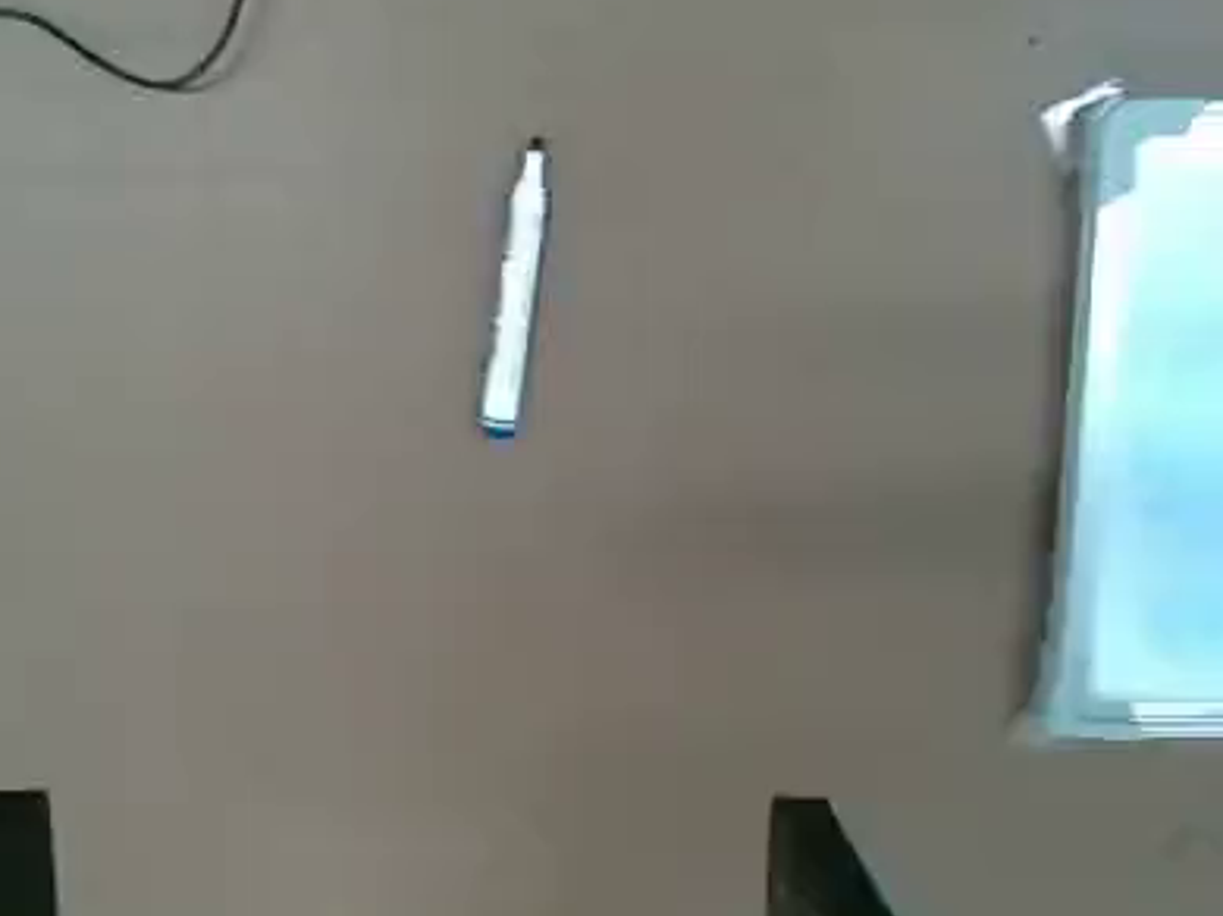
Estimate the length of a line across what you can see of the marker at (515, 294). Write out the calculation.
True size ≈ 13.7 cm
Edge pixels: (496, 438), (537, 139)
Size in pixels = √((537 - 496)² + (438 - 139)²) = 302 px
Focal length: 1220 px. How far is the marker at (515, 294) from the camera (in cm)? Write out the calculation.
Depth = focal length × true size / size in pixels = 1220 × 13.7 / 302 = 55.3 cm
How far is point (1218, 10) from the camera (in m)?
0.531
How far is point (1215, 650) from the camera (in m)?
0.570
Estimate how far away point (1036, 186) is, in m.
0.546
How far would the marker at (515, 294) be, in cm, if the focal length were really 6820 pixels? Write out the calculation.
Depth = focal length × true size / size in pixels = 6820 × 13.7 / 302 = 309.4 cm
